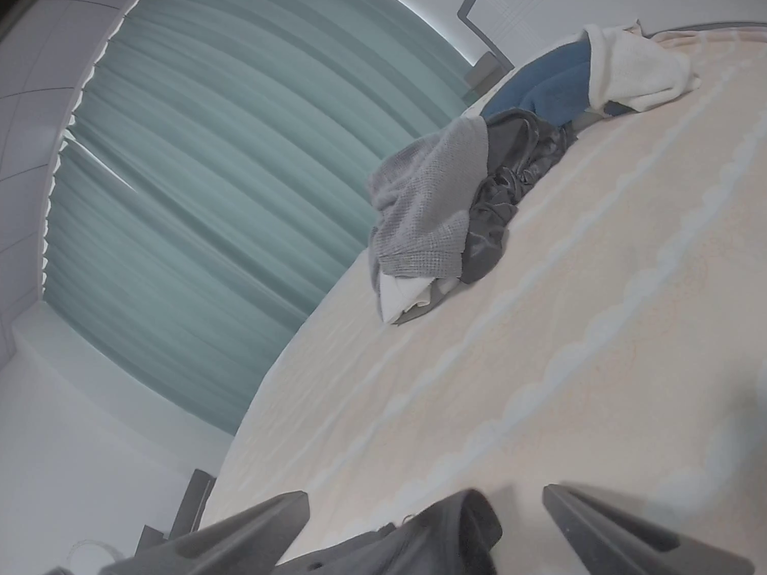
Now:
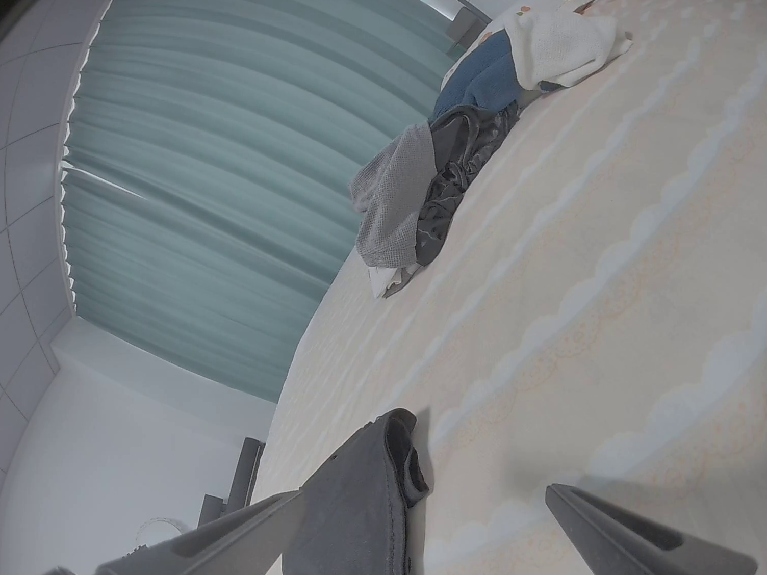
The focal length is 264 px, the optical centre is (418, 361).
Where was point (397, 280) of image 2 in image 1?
[423, 300]
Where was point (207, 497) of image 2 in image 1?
[147, 528]
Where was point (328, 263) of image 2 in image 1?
[310, 293]
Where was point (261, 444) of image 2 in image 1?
[212, 477]
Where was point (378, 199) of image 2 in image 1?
[419, 183]
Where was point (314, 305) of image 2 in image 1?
[288, 336]
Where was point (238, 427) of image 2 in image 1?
[188, 456]
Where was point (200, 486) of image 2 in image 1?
[140, 515]
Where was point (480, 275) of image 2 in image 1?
[604, 290]
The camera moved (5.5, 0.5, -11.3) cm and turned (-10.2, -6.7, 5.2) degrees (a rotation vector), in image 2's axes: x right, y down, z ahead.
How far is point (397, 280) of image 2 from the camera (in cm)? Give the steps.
In image 1: (423, 300)
Lens distortion: small
Without the rotation = (423, 300) rotated by (10.2, 6.7, -5.2) degrees = (447, 245)
Shift in x = 447 - 397 = 50 px
Pixels from centre = 447 - 418 = 29 px
Depth = (focal length * move right - pixels from centre * move ahead) / shift = (264 * 5.5 - 29 * (-11.3)) / 50 = (1452 - (-327.7)) / 50 = 1779.7 / 50 = 35.6 cm
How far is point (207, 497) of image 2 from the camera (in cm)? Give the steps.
In image 1: (147, 528)
Lens distortion: too large to triangulate
Depth by eye ~ 174.1 cm
